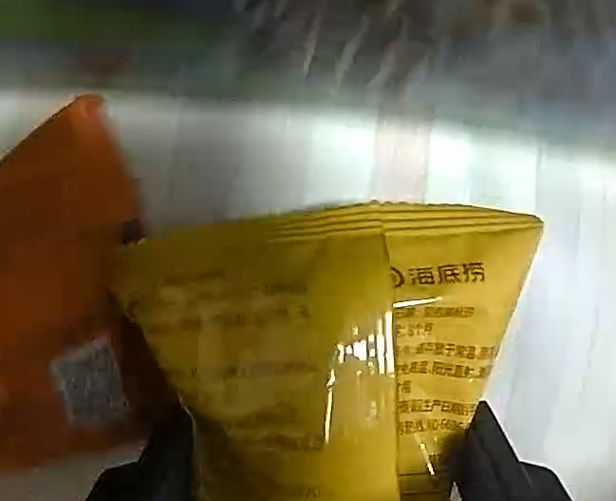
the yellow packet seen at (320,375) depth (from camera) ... 9.3 centimetres
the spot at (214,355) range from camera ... 9.7 centimetres
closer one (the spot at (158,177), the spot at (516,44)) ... the spot at (516,44)
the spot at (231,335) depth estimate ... 9.6 centimetres
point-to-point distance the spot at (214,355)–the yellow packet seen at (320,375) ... 1.8 centimetres
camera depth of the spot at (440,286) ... 9.5 centimetres
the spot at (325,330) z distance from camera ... 9.3 centimetres
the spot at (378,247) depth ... 9.4 centimetres
